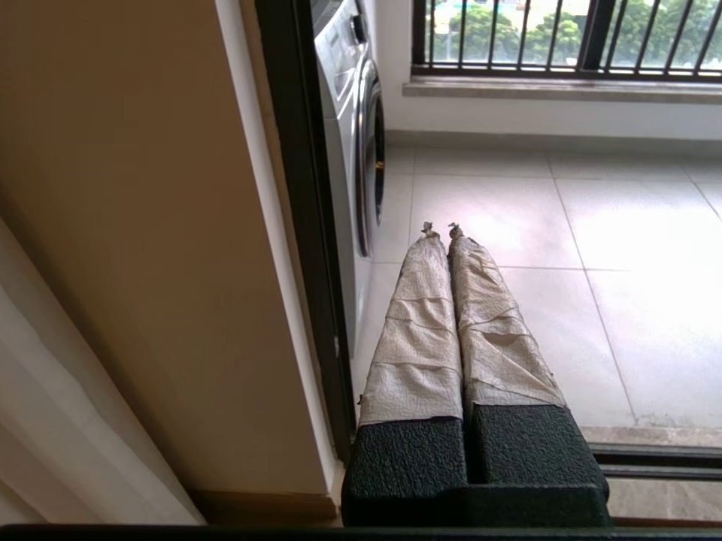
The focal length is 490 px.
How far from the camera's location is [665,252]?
1.645 meters

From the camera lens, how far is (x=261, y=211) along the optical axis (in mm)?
582

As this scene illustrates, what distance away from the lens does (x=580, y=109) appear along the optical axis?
6.985 feet

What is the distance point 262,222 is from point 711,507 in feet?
3.660

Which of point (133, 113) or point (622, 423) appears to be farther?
point (622, 423)

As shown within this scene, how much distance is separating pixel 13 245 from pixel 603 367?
4.413ft

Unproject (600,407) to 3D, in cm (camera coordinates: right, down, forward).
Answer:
(63.5, 36.4, 123.7)

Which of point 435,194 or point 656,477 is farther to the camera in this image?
point 435,194

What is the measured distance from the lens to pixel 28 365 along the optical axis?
0.714m

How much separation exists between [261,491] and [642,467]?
33.87 inches

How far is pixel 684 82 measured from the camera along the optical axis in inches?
82.82

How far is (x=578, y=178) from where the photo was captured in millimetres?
1973

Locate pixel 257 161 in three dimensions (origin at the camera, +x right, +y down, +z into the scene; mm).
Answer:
(-114, -122, 560)

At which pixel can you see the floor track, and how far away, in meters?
[672,459], 1.039 meters

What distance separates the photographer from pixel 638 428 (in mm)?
1156

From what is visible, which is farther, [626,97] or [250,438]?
[626,97]

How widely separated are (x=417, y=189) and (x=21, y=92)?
61.73 inches

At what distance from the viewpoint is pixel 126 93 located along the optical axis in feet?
1.665
